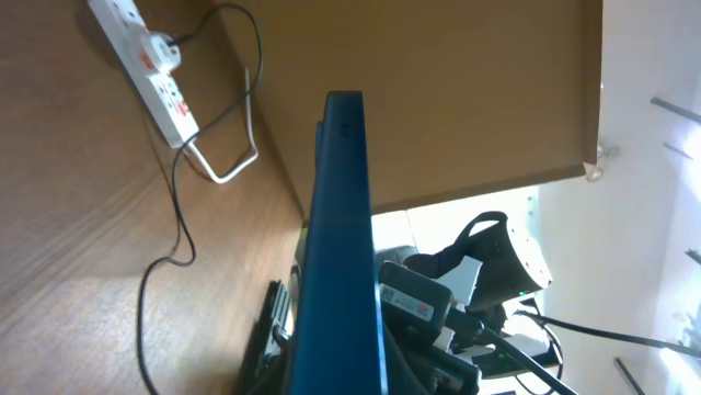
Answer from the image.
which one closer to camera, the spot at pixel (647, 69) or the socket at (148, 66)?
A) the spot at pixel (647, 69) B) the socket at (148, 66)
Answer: B) the socket at (148, 66)
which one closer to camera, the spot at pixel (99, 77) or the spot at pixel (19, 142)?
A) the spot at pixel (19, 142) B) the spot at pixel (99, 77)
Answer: A) the spot at pixel (19, 142)
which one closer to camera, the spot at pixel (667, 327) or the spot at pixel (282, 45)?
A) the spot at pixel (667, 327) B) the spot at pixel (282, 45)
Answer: B) the spot at pixel (282, 45)
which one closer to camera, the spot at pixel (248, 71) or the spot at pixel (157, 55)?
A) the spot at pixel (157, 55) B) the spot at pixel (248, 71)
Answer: A) the spot at pixel (157, 55)
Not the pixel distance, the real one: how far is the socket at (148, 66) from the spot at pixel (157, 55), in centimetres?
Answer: 2.0 cm
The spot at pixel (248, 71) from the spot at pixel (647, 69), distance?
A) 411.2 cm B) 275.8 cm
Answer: B) 275.8 cm
